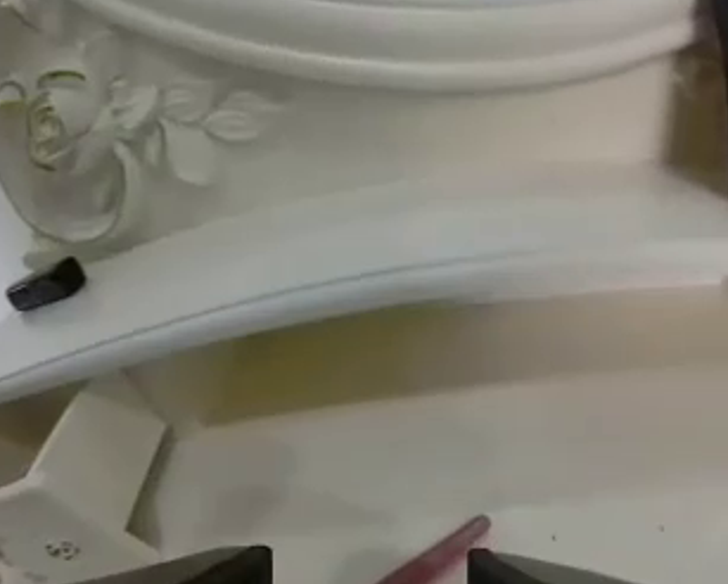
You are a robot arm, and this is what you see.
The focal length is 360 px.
the small drawer at <55, 466>–the black lipstick at <46, 281> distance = 14.2 cm
the pink makeup pencil at <418, 563>–pixel <124, 136> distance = 27.8 cm
pixel <160, 174>–pixel <77, 566> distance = 22.2 cm
pixel <304, 378>–pixel <508, 224> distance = 14.6 cm
pixel <131, 499>–pixel <292, 464> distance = 8.5 cm
the small drawer at <55, 466>/pixel <160, 174> closer to camera = The small drawer at <55, 466>
